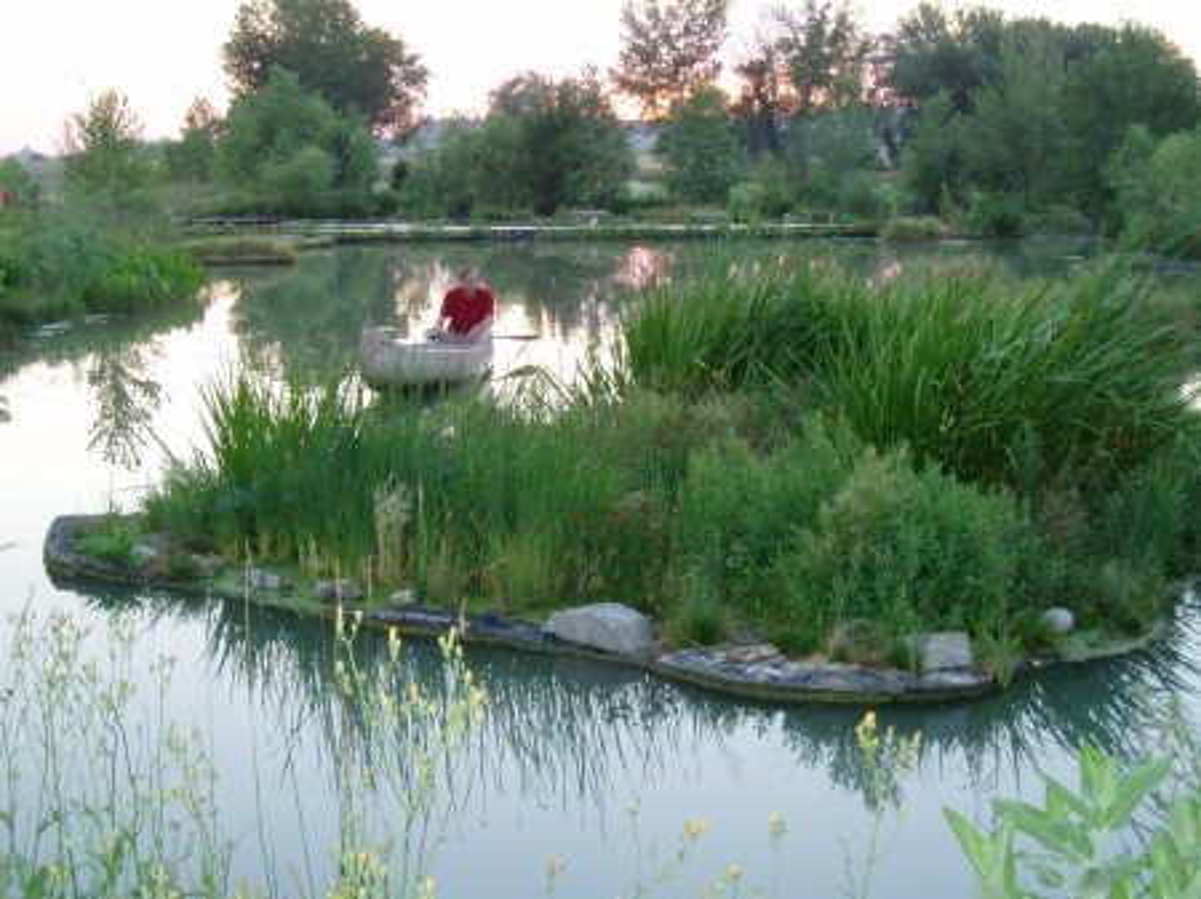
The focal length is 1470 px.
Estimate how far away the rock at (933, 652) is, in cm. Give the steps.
Edge pixels: (908, 652), (971, 647)
Real size ≈ 28.1 cm
Apparent size = sqrt((971 - 908)^2 + (652 - 647)^2) = 63 px
Depth = focal length * real size / apparent size = 1470 * 28.1 / 63 = 655.7 cm
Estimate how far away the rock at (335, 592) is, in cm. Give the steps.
Edge pixels: (313, 591), (362, 591)
Real size ≈ 25.3 cm
Apparent size = 362 - 313 = 49 px
Depth = focal length * real size / apparent size = 1470 * 25.3 / 49 = 759.0 cm
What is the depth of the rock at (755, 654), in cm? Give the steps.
Edge pixels: (724, 657), (779, 651)
Real size ≈ 25.4 cm
Apparent size = sqrt((779 - 724)^2 + (657 - 651)^2) = 55 px
Depth = focal length * real size / apparent size = 1470 * 25.4 / 55 = 678.9 cm
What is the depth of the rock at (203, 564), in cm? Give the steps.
Edge pixels: (188, 562), (224, 562)
Real size ≈ 19.9 cm
Apparent size = 224 - 188 = 36 px
Depth = focal length * real size / apparent size = 1470 * 19.9 / 36 = 812.6 cm
